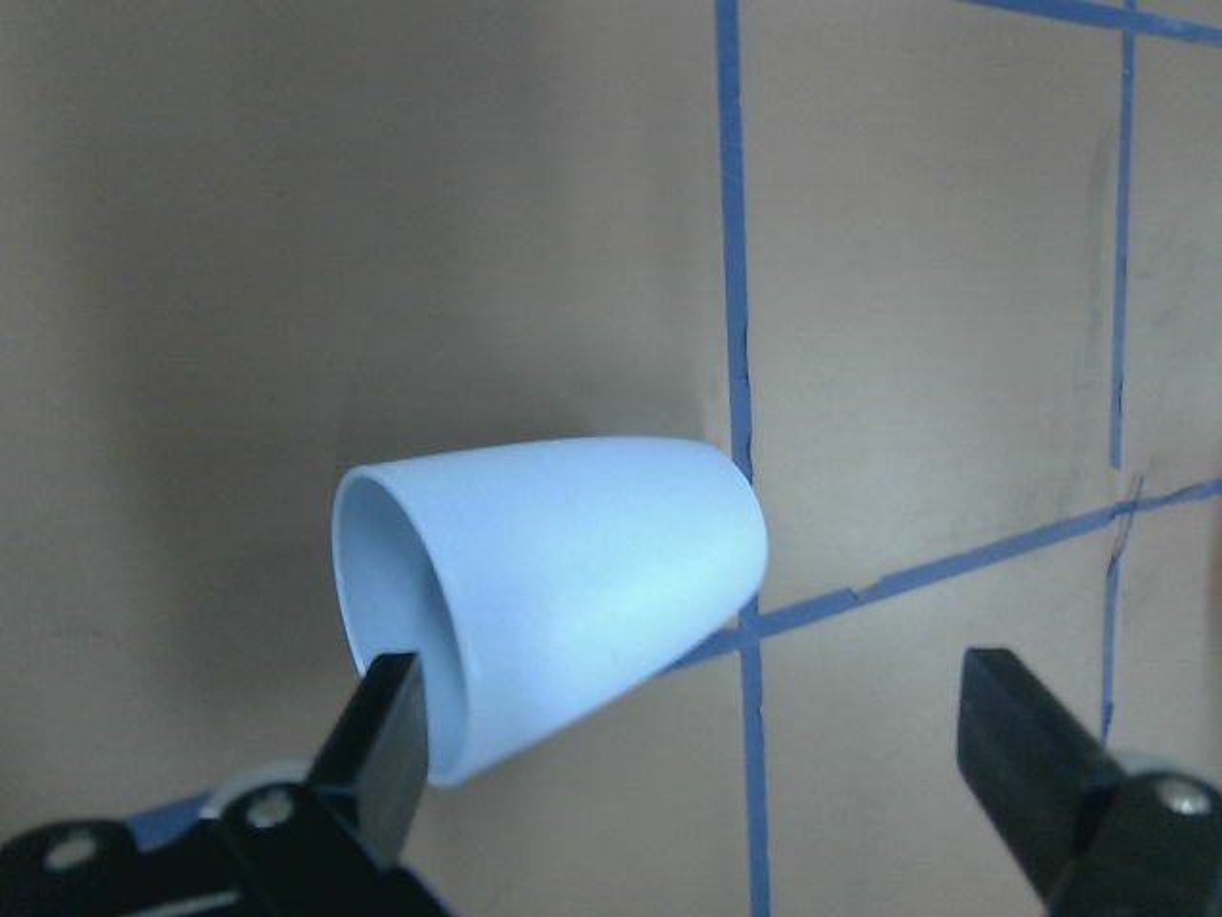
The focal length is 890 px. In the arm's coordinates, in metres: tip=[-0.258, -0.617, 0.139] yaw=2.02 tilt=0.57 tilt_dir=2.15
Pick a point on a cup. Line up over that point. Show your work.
Cup: pixel (554, 572)
Where the gripper would land: (546, 593)
Gap right in the picture ≈ 0.004 m
Gap up in the picture ≈ 0.004 m
Picture right, in the arm's axes = (cos(yaw), sin(yaw)) = (cos(2.02), sin(2.02)) = (-0.434, 0.901)
Picture up, in the arm's axes = (-sin(yaw), cos(yaw)) = (-0.901, -0.434)
Move = gap right · picture right + gap up · picture up = 0.004 · (-0.434, 0.901) + 0.004 · (-0.901, -0.434) = (-0.005, 0.002) m
Goal = tip + move = (-0.258, -0.617) + (-0.005, 0.002) = (-0.263, -0.615) m
Length of the move = √((-0.005)² + 0.002²) = 0.005 m
Lined up before moving (within 0.02 m)? 0.005 < 0.02, so yes
